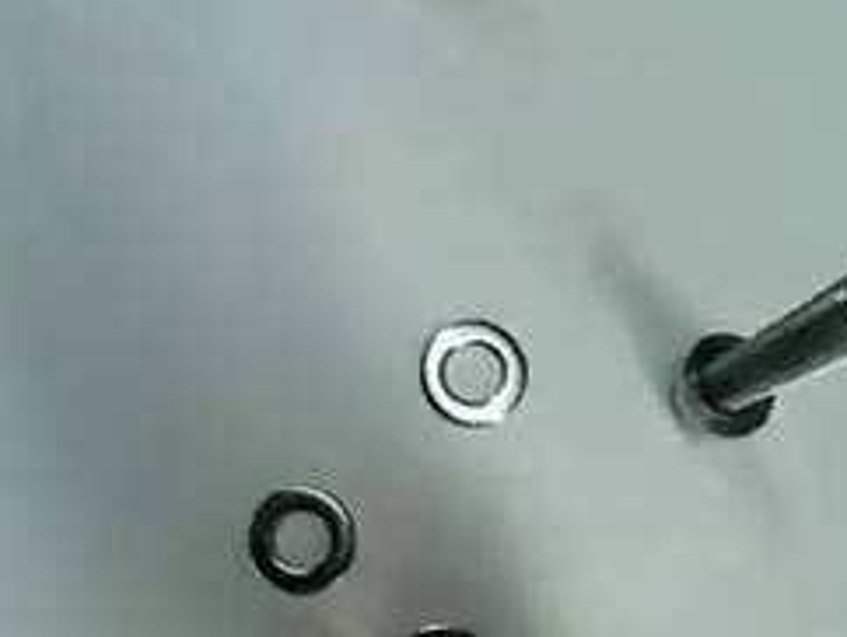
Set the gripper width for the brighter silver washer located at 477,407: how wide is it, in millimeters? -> Around 19 millimeters, I'd say.
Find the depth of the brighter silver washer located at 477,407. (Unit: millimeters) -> About 133 millimeters from the camera.
